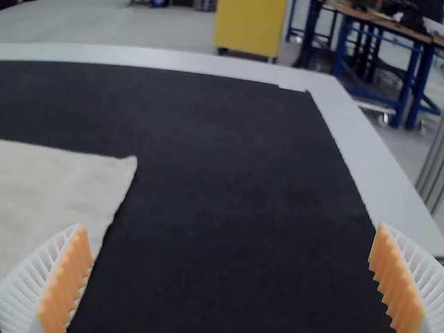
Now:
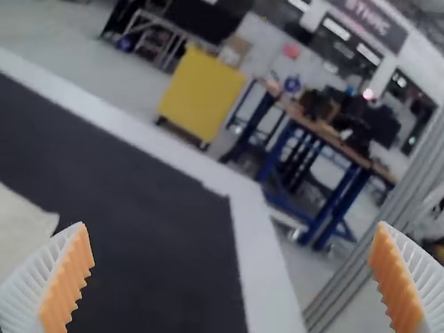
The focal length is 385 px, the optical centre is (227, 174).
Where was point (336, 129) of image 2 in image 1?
[388, 14]
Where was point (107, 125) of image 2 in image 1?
[167, 64]
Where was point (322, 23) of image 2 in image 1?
out of view
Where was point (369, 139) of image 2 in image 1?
[420, 16]
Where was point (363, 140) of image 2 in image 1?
[416, 18]
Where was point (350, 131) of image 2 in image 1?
[401, 13]
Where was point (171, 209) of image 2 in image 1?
[256, 117]
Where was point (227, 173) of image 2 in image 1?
[301, 73]
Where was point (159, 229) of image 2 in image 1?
[251, 138]
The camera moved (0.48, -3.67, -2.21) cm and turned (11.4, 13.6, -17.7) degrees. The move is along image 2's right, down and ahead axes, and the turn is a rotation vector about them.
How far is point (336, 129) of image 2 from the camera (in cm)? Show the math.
Match in image 1: (388, 14)
Lens distortion: too large to triangulate
Estimated depth ≈ 346.4 cm
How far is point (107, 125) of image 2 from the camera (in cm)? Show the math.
Match in image 1: (167, 64)
Lens distortion: too large to triangulate
Estimated depth ≈ 95.1 cm
